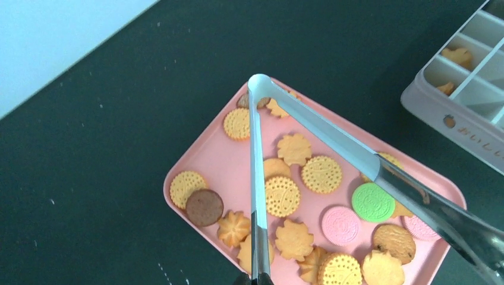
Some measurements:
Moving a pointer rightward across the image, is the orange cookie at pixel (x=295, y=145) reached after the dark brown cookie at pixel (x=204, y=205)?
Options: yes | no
yes
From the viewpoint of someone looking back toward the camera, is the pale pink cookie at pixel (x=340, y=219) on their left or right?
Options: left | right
left
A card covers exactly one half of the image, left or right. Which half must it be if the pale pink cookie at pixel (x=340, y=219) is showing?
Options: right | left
left
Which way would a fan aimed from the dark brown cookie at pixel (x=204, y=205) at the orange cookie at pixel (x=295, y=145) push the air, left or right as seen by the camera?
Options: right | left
right
